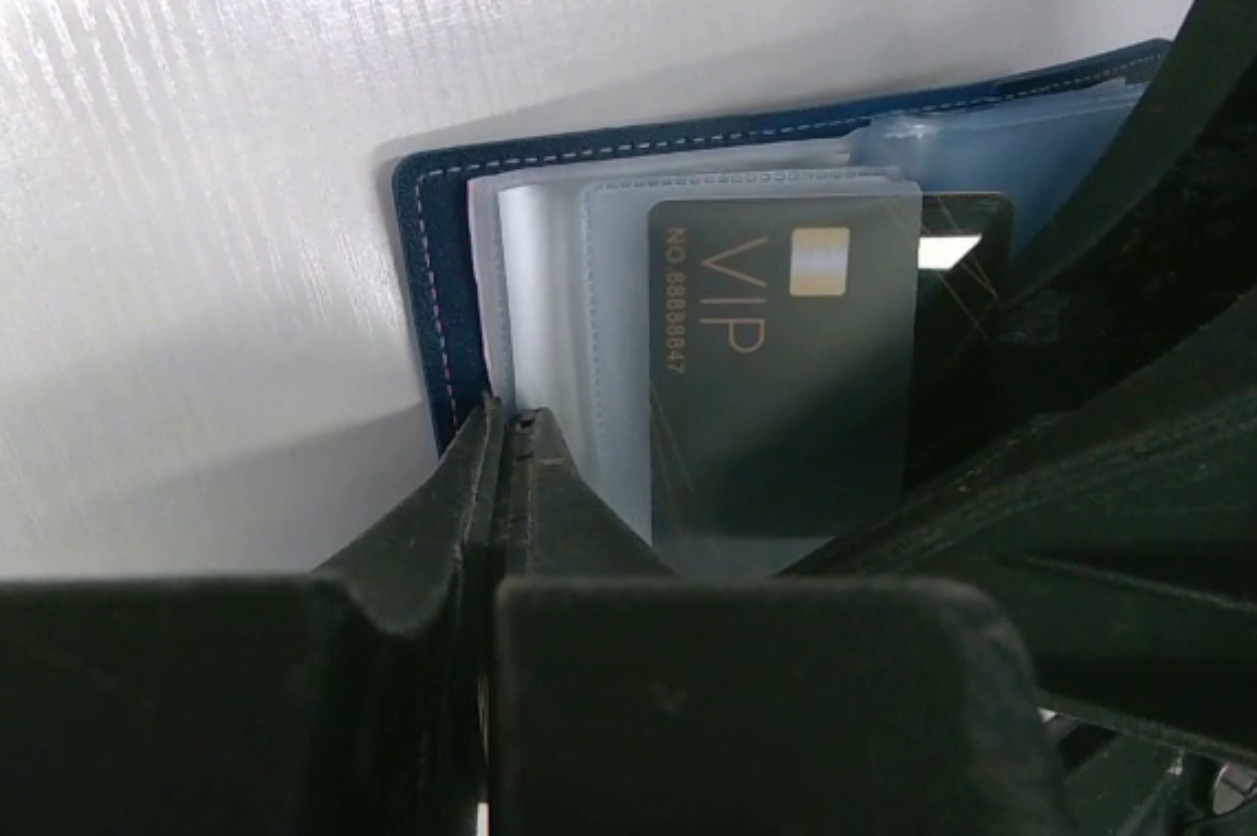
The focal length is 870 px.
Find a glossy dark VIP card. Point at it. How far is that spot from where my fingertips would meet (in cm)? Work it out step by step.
Where the fingertips would meet: at (521, 427), depth ≈ 14.9 cm
Glossy dark VIP card: at (780, 295), depth ≈ 13.4 cm
Forward = object depth - fingertip depth = 13.4 - 14.9 = -1.5 cm
Right of the fingertips ≈ 4.1 cm
Down from the fingertips ≈ -2.2 cm
Total distance = √(forward² + right² + down²) = √((-1.5)² + 4.1² + (-2.2)²) = 4.9 cm
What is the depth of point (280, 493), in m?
0.141
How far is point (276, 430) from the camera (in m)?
0.138
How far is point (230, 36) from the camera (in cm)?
12.2
